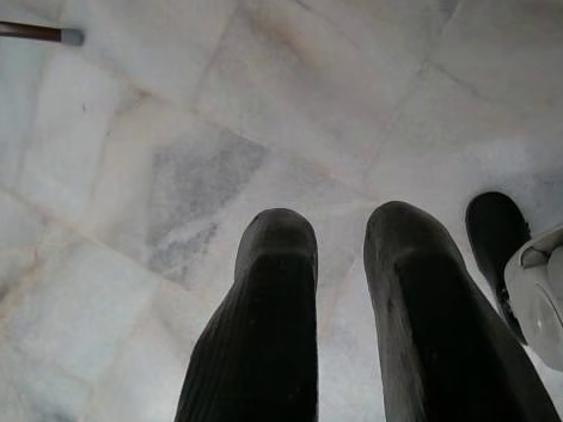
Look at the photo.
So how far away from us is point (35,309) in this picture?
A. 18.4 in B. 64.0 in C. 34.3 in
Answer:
C
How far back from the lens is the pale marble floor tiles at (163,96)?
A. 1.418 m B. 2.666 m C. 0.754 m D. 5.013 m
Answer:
C
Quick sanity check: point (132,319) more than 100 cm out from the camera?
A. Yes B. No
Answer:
B
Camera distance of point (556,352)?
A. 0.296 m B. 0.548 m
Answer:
A
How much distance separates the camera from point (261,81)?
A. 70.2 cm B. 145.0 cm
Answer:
A
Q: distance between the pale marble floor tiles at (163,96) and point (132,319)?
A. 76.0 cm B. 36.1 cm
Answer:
B
